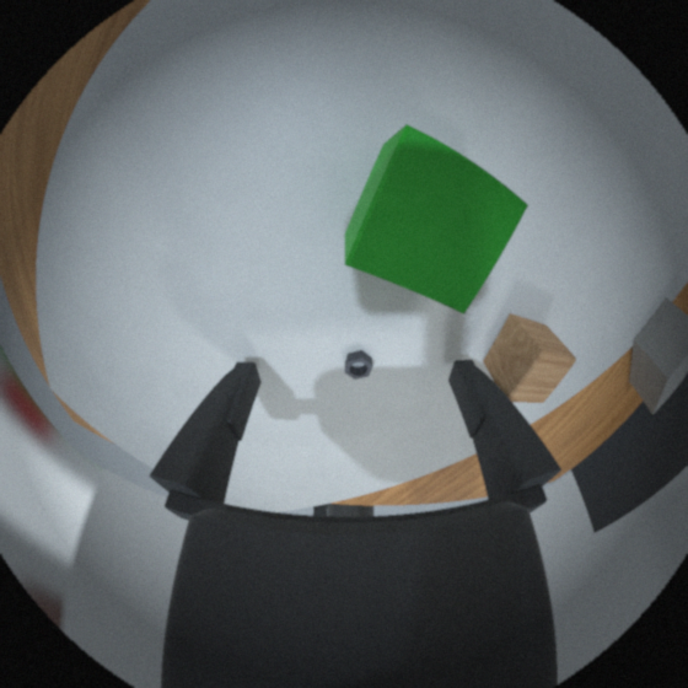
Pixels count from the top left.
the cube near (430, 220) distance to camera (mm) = 39
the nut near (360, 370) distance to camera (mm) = 96
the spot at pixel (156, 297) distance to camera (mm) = 78
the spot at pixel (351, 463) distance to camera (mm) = 151
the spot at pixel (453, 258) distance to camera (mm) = 43
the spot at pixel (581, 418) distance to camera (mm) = 145
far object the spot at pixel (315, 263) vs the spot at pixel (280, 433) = spot at pixel (280, 433)
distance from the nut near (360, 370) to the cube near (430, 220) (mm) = 66
